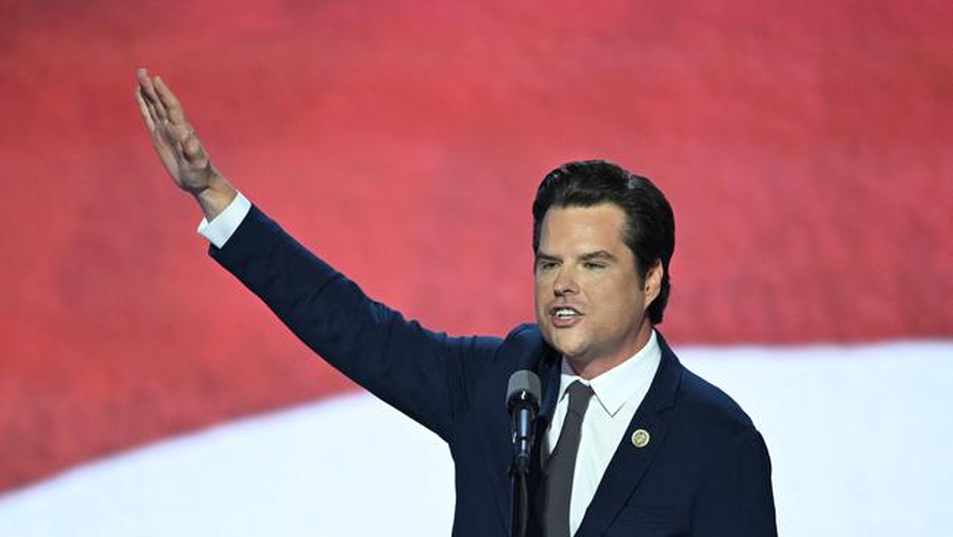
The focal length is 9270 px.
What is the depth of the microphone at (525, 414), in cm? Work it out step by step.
Edges: (523, 369), (523, 469)
Physical size parallel to the image plane: about 11.8 cm
Size in pixels = 469 - 369 = 100 px
Distance from the camera = focal length * physical size / size in pixels = 9270 * 11.8 / 100 = 1093.9 cm
